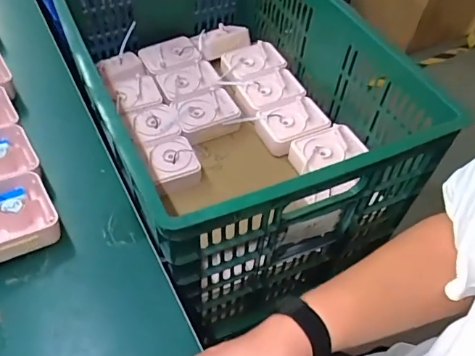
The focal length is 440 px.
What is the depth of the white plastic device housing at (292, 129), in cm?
86.9
